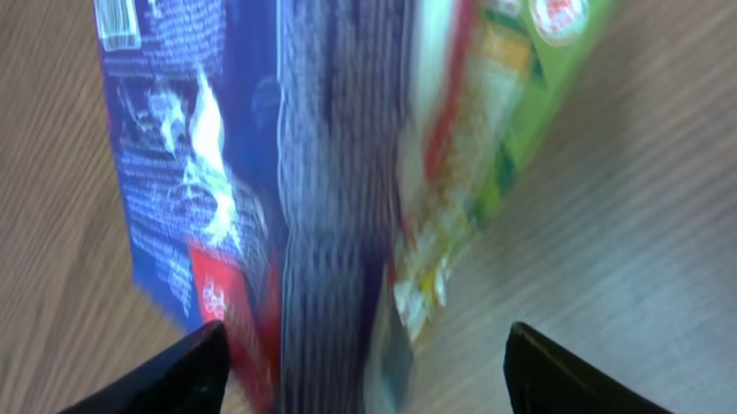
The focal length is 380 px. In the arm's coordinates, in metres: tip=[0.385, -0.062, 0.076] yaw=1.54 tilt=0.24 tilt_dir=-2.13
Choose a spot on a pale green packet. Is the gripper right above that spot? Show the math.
Pale green packet: at (531, 36)
Where the gripper would land: (403, 229)
Error right in the image ~ 0.037 m
Error up in the image ~ 0.075 m
Image right, in the arm's axes = (cos(yaw), sin(yaw)) = (cos(1.54), sin(1.54)) = (0.031, 1.000)
Image up, in the arm's axes = (-sin(yaw), cos(yaw)) = (-1.000, 0.031)
Move = error right * image right + error up * image up = 0.037 * (0.031, 1.000) + 0.075 * (-1.000, 0.031) = (-0.074, 0.039) m
Goal = tip + move = (0.385, -0.062) + (-0.074, 0.039) = (0.311, -0.023) m
Length of the move = sqrt((-0.074)**2 + 0.039**2) = 0.084 m
Lined up (within 0.02 m)? 0.084 >= 0.02, so no
